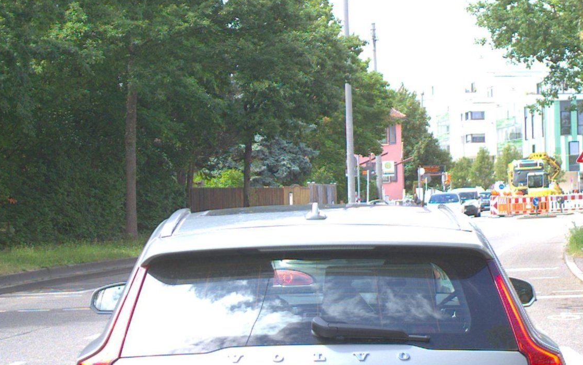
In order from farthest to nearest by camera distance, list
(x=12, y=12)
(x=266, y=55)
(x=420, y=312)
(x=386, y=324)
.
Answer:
1. (x=266, y=55)
2. (x=12, y=12)
3. (x=386, y=324)
4. (x=420, y=312)

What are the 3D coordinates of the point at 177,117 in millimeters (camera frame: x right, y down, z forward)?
(-3489, -1989, 54754)

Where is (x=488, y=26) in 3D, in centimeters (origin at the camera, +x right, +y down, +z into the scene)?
(467, -368, 4246)

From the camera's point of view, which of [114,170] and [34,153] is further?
[114,170]

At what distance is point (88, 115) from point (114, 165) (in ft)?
13.1

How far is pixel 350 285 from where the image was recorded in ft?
23.2

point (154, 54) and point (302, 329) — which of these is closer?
point (302, 329)

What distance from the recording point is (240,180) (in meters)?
71.9

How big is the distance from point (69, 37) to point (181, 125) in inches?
486

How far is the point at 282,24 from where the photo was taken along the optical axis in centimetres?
4935

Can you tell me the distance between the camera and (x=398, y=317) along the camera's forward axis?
709 centimetres

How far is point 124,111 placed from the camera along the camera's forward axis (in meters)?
55.0

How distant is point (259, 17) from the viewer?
47386 mm

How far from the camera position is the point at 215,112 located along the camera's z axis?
5960 centimetres

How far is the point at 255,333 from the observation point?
6.03 m

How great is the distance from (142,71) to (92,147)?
20.4 feet

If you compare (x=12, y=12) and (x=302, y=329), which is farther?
(x=12, y=12)

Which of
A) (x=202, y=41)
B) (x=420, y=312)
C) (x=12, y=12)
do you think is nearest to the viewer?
(x=420, y=312)

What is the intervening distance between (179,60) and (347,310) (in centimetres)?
4435

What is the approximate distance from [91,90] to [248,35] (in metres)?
4.96

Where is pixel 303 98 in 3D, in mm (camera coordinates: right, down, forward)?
(389, -2796, 59639)

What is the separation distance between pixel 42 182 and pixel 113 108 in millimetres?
3421

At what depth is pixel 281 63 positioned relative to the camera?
48.4m
